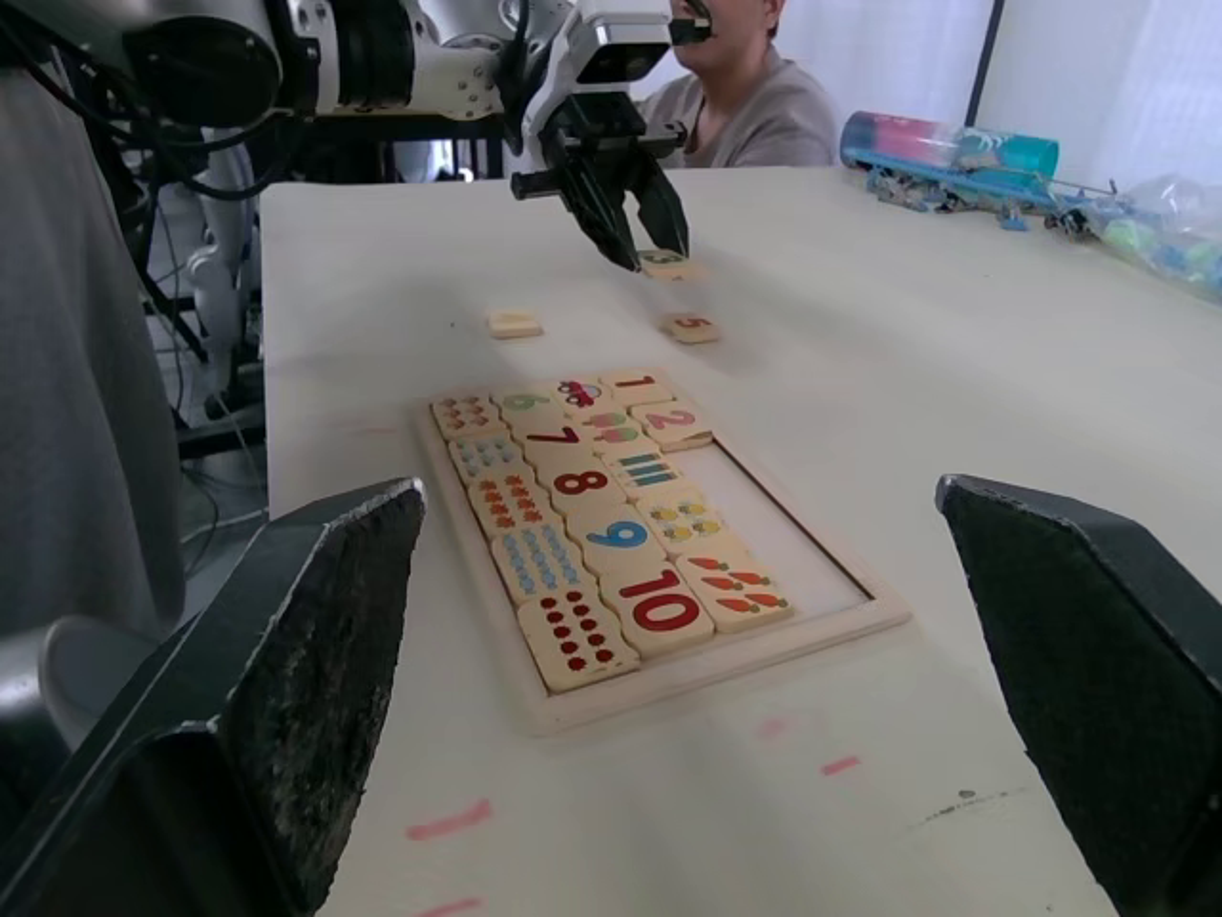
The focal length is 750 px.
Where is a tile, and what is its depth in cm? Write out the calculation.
Position in the image: (569, 631)
Edge pixels: (531, 652), (618, 623)
Apparent size = sqrt((618 - 531)^2 + (652 - 623)^2) = 92 px
Real size: about 2.8 cm
Depth = focal length * real size / apparent size = 750 * 2.8 / 92 = 22.8 cm
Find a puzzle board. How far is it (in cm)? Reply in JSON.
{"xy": [642, 564], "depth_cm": 25.5}
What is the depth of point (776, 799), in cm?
18.6
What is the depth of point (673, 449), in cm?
32.7
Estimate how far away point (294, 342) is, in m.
0.421
